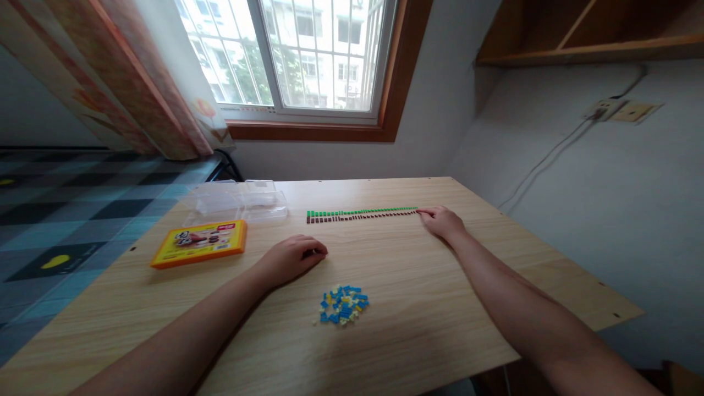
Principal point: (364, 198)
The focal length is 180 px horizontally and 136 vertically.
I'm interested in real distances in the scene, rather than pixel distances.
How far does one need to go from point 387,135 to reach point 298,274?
3.645ft

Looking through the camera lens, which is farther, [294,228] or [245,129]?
[245,129]

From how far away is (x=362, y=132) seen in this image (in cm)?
107.8

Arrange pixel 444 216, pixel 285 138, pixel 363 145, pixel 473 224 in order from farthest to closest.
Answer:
1. pixel 363 145
2. pixel 285 138
3. pixel 473 224
4. pixel 444 216

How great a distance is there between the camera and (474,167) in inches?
45.11

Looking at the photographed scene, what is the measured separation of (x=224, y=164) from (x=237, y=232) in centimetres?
83.5

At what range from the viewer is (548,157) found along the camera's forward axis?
2.668ft

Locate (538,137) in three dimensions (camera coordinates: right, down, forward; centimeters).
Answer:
(84.4, -39.5, 85.1)

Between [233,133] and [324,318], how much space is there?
1116 mm

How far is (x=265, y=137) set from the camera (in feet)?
3.197

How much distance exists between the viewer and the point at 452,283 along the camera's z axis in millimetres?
327

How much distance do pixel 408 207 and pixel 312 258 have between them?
320 mm

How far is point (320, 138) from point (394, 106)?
18.84 inches

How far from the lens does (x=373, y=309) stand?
280mm

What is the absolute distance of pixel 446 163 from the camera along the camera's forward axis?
4.120 ft

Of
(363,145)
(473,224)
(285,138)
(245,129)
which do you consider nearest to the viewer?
(473,224)

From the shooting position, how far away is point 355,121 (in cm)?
106.1

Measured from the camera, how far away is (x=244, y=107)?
93.1 cm

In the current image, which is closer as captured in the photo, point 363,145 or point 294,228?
point 294,228

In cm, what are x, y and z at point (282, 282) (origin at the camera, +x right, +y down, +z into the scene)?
(-13.2, 17.9, 28.2)

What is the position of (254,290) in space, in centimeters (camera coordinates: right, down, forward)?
(-15.9, 17.7, 25.4)

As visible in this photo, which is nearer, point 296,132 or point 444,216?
point 444,216

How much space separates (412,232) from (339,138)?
94.3cm
